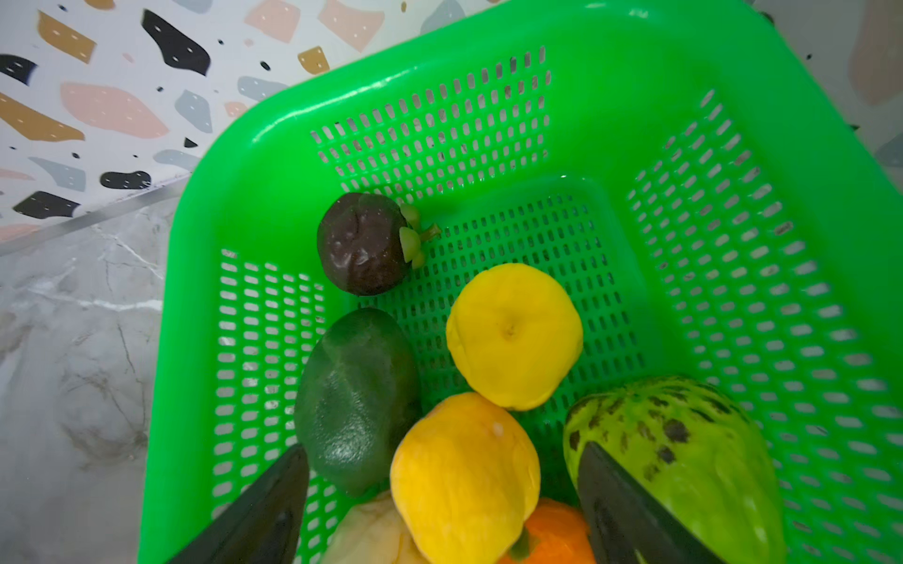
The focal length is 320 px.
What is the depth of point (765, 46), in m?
0.11
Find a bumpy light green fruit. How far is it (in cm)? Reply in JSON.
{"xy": [685, 454], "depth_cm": 10.9}
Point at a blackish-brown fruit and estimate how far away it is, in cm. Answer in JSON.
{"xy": [363, 245], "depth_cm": 17.7}
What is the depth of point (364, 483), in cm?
15.1
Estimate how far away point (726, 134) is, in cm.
12.5
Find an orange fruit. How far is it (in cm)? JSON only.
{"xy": [551, 532], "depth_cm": 13.4}
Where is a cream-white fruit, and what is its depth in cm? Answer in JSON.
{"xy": [372, 532], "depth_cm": 13.8}
